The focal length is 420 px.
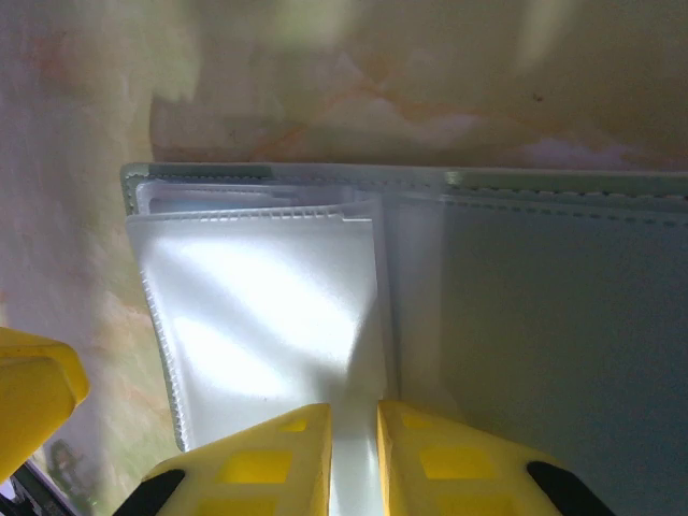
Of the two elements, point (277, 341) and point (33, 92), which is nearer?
point (277, 341)

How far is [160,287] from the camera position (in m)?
0.119

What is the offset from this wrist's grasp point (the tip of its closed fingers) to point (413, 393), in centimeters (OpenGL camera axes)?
(1.2, 0.7, 0.3)

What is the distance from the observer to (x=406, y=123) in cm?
7.7

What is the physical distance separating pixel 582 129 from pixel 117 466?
0.262m

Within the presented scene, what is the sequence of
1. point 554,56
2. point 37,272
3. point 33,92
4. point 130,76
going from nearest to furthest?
point 554,56 → point 130,76 → point 33,92 → point 37,272

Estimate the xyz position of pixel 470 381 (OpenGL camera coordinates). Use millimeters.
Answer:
(24, -24, -80)

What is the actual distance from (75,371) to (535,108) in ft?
0.389

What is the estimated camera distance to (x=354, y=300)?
0.286ft

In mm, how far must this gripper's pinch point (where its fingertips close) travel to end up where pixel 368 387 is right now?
8

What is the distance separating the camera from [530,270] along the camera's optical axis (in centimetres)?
6.8

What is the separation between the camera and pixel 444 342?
0.081 m

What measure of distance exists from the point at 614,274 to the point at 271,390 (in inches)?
3.33

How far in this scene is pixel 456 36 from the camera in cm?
6.8

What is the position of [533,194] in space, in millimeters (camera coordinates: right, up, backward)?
(29, 10, -65)

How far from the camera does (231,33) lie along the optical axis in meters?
0.095

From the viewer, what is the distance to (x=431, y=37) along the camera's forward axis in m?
0.070

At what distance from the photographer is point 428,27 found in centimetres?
7.0

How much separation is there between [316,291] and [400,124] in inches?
1.53

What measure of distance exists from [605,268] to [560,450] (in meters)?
0.036

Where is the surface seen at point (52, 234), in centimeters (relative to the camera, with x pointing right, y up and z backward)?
(-13.4, 1.1, -18.8)

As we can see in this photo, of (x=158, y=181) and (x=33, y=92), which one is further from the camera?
(x=33, y=92)

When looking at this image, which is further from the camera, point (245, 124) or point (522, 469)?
point (245, 124)

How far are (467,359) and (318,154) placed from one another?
52mm

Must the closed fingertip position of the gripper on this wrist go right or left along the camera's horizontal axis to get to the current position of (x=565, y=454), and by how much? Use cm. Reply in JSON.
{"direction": "right", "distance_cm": 3.7}

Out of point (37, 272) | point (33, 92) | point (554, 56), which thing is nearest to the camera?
point (554, 56)

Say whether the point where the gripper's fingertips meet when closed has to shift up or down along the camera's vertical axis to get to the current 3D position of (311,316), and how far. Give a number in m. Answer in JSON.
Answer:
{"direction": "up", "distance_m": 0.023}
